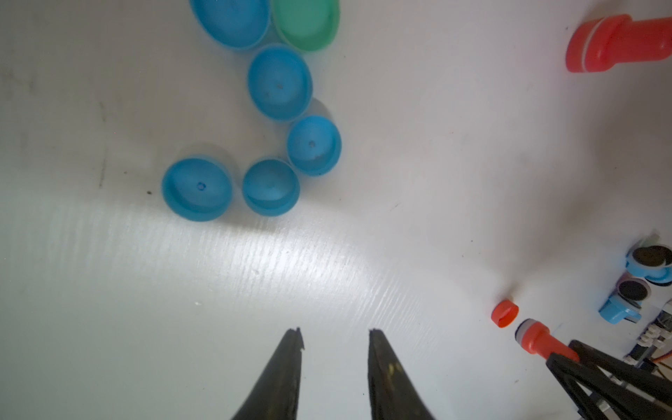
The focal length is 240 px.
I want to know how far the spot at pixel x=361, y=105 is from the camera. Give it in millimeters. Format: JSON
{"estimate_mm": 115}
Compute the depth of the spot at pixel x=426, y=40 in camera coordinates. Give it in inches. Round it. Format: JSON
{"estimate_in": 4}
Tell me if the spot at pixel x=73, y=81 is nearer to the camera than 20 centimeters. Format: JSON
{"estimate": true}
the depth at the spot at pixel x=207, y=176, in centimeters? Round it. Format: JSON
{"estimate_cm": 10}
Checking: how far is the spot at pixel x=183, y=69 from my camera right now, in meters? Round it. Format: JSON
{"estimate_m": 0.09}
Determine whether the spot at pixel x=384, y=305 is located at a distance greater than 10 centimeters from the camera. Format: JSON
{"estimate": true}
